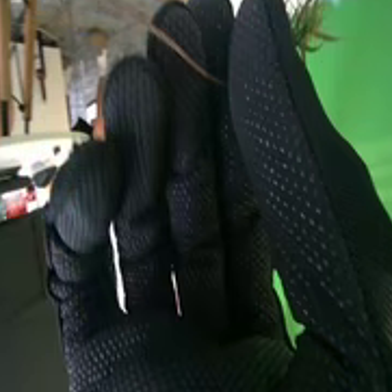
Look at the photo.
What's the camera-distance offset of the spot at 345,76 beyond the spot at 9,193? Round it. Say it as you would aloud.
fifteen inches

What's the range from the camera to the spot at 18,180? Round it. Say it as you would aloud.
twenty-nine inches

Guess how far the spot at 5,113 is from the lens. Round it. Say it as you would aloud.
twenty-five inches

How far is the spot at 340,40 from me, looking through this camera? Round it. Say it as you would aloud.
forty-three inches

